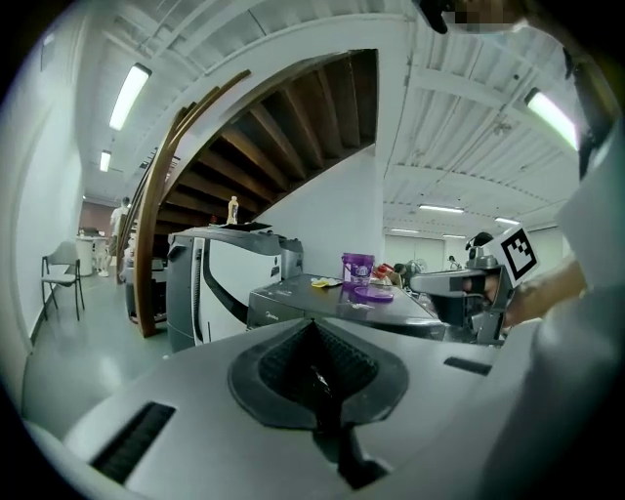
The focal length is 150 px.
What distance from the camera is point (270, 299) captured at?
428 mm

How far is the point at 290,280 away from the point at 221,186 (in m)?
1.356

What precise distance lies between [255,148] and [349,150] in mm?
1220

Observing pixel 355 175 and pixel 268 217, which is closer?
pixel 355 175

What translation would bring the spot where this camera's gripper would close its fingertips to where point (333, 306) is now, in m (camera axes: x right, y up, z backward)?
(0.055, -0.124, -0.309)

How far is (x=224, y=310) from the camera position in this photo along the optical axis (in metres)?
0.620

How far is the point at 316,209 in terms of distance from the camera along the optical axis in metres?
1.853

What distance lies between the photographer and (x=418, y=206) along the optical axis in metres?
3.604

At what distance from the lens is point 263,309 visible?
0.431m

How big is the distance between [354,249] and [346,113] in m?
1.487

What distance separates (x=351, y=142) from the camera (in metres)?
1.606

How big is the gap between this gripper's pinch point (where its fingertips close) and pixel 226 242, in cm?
69.9

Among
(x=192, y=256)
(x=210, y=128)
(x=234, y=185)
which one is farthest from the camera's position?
(x=234, y=185)

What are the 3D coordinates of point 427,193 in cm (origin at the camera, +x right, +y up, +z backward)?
(274.4, 125.7, -290.4)

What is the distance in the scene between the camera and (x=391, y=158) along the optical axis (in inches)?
68.34

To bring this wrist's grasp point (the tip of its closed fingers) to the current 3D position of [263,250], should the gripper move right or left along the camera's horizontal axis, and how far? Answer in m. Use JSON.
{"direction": "left", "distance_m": 0.268}

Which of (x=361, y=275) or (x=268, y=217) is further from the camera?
(x=268, y=217)

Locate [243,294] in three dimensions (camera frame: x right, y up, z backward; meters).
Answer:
(-0.329, -0.231, -0.654)

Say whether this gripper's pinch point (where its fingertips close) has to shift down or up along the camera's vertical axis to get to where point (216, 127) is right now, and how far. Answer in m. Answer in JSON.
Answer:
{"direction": "up", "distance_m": 0.906}

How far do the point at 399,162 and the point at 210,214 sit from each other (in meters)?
2.923

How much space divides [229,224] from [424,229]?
5.443m

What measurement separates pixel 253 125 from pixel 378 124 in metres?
1.220

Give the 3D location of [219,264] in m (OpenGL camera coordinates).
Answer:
(-0.451, -0.086, -0.647)

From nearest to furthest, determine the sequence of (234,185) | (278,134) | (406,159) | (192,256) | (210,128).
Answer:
(192,256)
(210,128)
(278,134)
(234,185)
(406,159)

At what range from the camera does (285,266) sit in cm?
139.4

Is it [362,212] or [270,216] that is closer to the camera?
[362,212]

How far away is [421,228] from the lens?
4.237 metres
